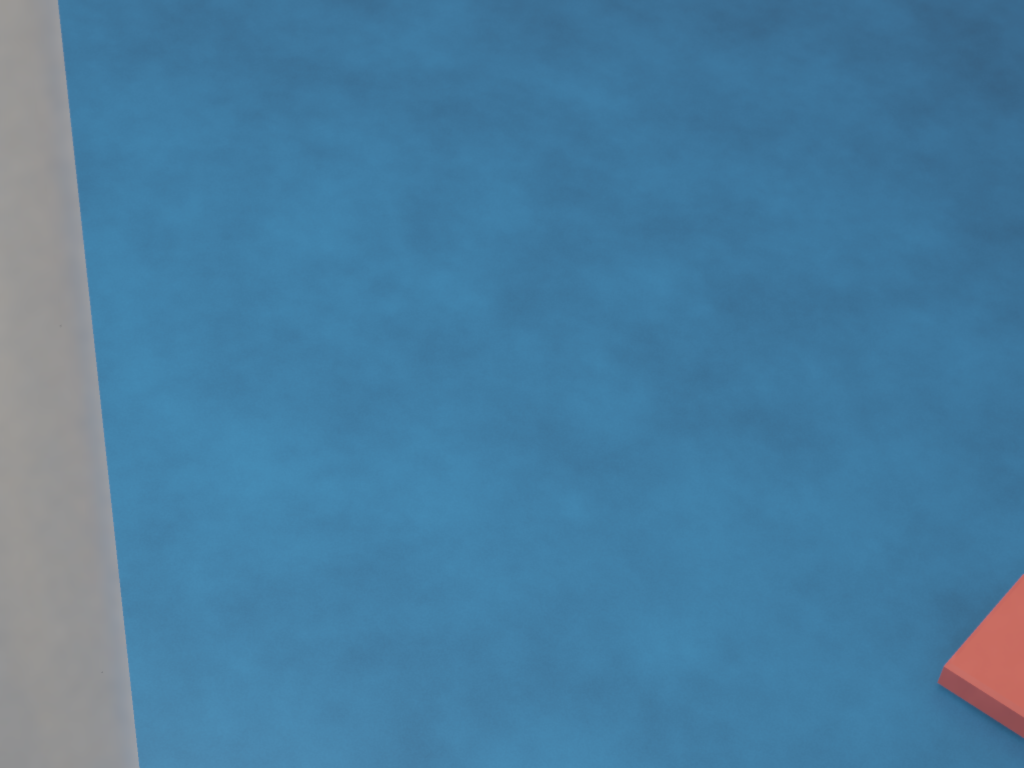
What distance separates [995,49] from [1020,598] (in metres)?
0.43

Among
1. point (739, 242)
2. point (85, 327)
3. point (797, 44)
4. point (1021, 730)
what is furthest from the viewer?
point (797, 44)

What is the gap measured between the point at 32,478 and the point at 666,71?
2.682 feet

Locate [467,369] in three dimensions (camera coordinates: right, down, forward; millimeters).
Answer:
(-21, -7, 1078)

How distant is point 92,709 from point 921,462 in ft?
1.94

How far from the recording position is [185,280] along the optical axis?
1099mm

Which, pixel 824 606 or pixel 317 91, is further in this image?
pixel 317 91

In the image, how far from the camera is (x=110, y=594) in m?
0.55

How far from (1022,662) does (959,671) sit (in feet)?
0.09

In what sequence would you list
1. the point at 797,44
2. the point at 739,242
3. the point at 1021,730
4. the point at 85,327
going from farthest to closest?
the point at 797,44, the point at 739,242, the point at 1021,730, the point at 85,327

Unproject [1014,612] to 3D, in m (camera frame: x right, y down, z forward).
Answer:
(0.216, 0.098, 0.989)

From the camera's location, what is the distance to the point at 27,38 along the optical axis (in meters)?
0.42

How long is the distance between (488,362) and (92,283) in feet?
0.63

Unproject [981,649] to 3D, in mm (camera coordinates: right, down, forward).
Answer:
(198, 112, 972)

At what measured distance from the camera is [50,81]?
1.449ft

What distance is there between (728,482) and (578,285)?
0.464 ft

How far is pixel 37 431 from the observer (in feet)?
1.59

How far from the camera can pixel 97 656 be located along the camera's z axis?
54.8cm

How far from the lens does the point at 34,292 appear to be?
1.514 feet

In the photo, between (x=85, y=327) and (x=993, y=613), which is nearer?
(x=85, y=327)

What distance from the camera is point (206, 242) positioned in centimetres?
112.0

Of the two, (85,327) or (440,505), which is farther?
(440,505)

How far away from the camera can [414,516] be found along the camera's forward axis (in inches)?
39.71
